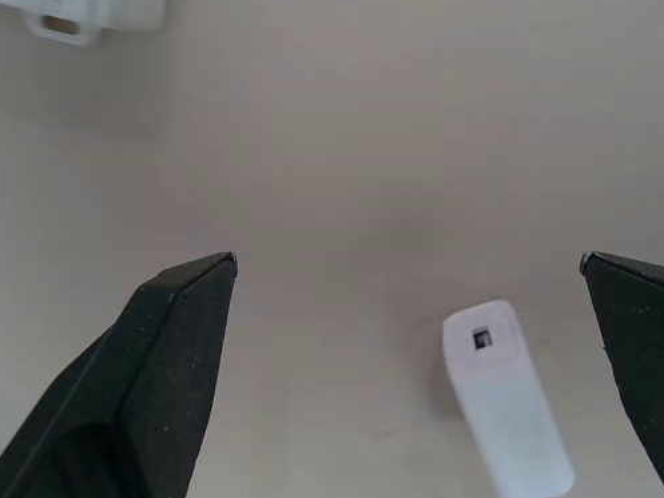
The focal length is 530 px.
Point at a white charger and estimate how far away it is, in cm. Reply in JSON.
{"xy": [508, 419], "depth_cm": 15.0}
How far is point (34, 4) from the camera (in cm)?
13.0
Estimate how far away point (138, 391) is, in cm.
6.2
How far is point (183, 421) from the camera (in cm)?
7.4
